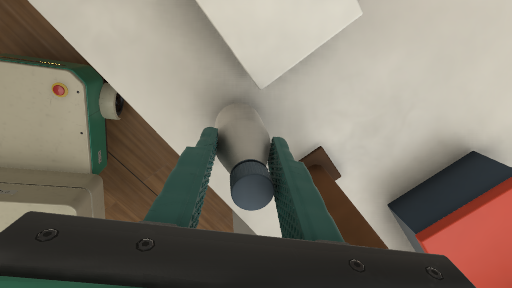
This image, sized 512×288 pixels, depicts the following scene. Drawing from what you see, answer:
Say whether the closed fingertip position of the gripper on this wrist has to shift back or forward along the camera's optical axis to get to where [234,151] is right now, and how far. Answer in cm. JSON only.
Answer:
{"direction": "back", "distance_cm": 3.0}

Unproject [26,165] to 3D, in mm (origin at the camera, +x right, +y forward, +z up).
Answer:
(-816, 911, -76)

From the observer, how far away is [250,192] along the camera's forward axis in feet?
0.490

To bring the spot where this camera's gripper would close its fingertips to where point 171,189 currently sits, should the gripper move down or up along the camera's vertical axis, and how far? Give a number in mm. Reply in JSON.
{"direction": "down", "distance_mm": 18}

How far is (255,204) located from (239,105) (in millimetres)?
120

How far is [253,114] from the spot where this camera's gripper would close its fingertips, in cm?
3.6

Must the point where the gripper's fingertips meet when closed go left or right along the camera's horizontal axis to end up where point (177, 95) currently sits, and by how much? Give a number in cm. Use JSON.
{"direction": "left", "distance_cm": 7.0}

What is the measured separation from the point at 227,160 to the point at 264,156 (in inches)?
1.04

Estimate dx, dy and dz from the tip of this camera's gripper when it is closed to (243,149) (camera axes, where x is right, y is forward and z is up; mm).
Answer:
(1, -32, -2)

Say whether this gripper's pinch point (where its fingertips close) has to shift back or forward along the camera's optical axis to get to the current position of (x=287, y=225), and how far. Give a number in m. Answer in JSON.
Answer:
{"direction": "back", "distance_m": 0.084}

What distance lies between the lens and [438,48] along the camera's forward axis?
278 mm

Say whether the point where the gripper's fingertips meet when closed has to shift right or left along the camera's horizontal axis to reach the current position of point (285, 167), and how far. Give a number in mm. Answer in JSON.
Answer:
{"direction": "right", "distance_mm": 28}

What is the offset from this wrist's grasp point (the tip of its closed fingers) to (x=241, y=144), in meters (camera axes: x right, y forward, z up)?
(0.000, -0.027, 0.001)

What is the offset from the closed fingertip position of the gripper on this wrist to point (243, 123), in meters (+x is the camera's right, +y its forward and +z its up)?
(0.000, -0.007, 0.018)

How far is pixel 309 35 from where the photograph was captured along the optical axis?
180 mm

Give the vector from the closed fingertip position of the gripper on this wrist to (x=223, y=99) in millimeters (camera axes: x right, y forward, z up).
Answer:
(-24, 61, 48)

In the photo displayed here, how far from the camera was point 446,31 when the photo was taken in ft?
0.891

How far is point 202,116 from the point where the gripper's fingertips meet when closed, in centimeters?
8.6

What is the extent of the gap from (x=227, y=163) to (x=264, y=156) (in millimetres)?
27

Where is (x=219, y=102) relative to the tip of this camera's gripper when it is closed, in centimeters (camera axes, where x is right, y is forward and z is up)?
(-2.8, 6.2, 4.5)
